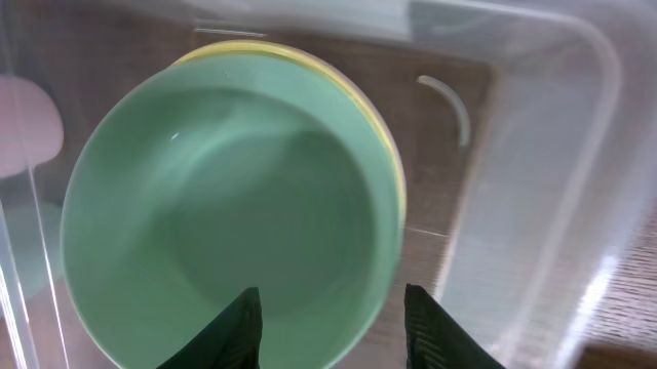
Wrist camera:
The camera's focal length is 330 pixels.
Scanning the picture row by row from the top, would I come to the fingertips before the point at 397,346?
yes
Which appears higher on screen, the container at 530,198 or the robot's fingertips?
the container at 530,198
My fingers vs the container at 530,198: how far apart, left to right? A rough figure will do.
right: 10 cm
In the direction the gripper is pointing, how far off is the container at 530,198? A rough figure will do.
7 cm
